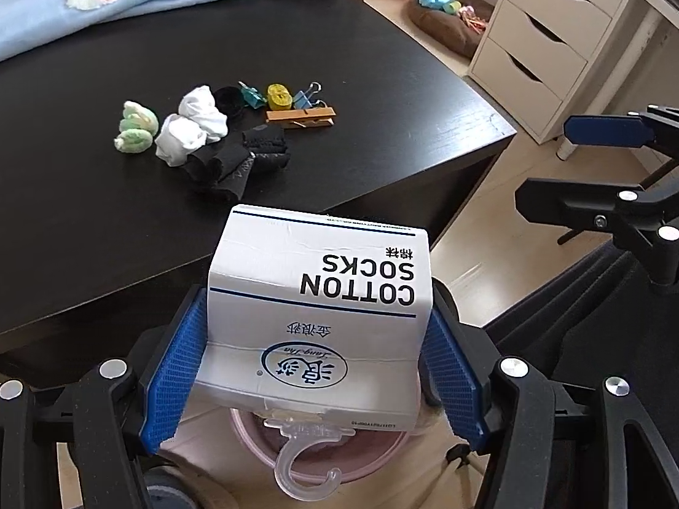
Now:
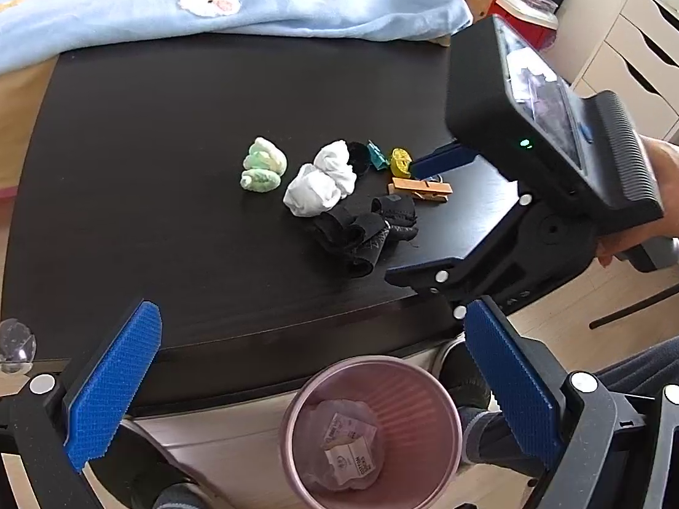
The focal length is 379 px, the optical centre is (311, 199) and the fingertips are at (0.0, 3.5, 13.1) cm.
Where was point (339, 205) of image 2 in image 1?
[207, 146]
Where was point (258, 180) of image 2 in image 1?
[133, 141]
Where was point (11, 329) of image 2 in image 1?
out of view
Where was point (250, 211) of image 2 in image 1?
[133, 172]
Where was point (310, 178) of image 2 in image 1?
[171, 126]
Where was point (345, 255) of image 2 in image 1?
[212, 190]
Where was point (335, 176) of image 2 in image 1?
[198, 120]
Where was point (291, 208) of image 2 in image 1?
[165, 159]
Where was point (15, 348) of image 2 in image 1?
out of view
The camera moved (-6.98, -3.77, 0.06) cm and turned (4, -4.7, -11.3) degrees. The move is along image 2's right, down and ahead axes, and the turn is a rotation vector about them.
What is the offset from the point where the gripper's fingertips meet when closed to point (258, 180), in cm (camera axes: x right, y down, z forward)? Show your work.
Match in image 1: (133, 141)
Lens distortion: too large to triangulate
Estimated depth: about 28.9 cm
Right of the camera = (x - centre x) * depth / focal length = (258 - 311) * 28.9 / 379 = -4.0 cm
Down from the camera = (y - centre y) * depth / focal length = (180 - 199) * 28.9 / 379 = -1.4 cm
Offset = (right, down, depth) - fingertips = (-4.0, -1.4, 28.9) - (0.0, 3.5, 13.1) = (-4.0, -4.9, 15.8) cm
Would the fingertips close on that exact spot? no
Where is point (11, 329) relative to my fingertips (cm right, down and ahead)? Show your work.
Match in image 1: out of view, so can't triangulate
Estimated depth: about 18.9 cm
Right of the camera: about -20.8 cm
Down from the camera: about 9.0 cm
Offset = (right, down, depth) - fingertips = (-20.8, 9.0, 18.9) - (0.0, 3.5, 13.1) = (-20.8, 5.5, 5.8) cm
Would the fingertips close on that exact spot? no
